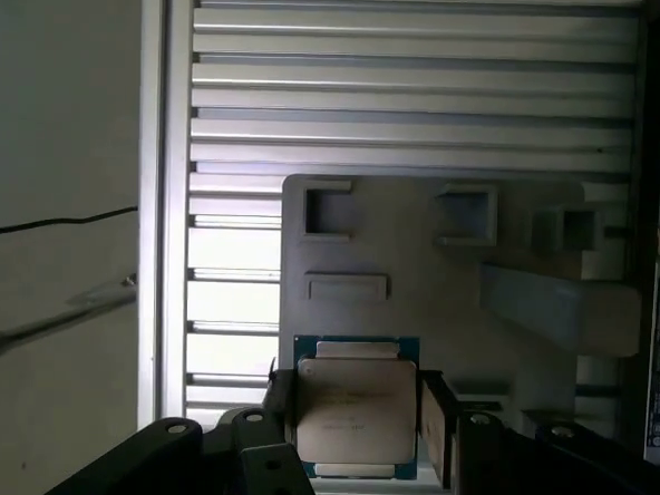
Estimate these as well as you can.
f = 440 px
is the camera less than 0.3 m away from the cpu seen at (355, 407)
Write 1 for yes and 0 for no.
1
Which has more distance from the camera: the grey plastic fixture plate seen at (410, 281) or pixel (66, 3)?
Pixel (66, 3) is farther.
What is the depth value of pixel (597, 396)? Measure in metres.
Roughly 0.327 m from the viewpoint.
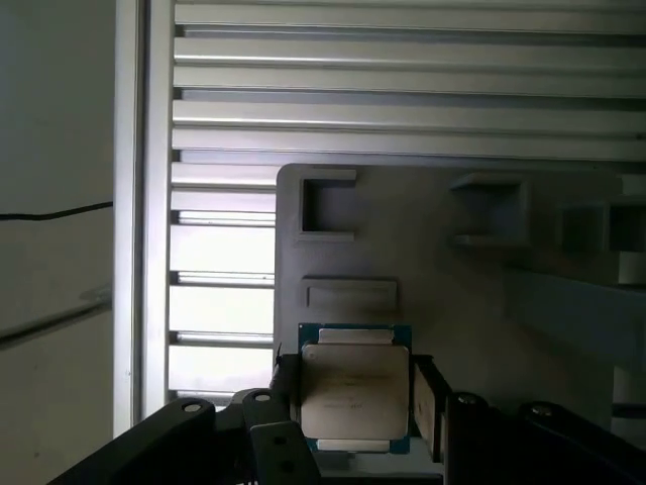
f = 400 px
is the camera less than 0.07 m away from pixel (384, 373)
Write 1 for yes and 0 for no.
0
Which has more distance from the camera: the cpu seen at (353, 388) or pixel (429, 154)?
Pixel (429, 154) is farther.
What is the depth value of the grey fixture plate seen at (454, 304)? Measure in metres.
Roughly 0.251 m from the viewpoint.
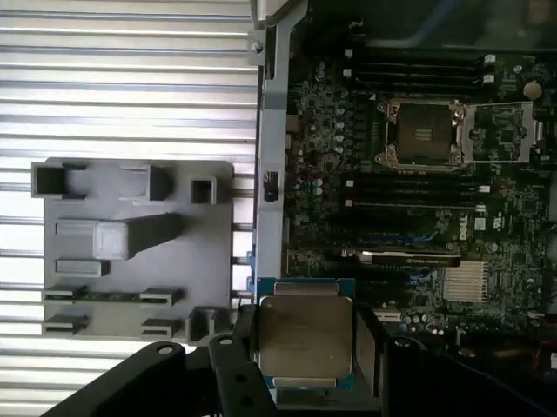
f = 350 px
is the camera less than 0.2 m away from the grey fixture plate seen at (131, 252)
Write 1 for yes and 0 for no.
0
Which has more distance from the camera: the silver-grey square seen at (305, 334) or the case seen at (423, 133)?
The case is farther.
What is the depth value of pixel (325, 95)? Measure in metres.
Roughly 0.371 m from the viewpoint.
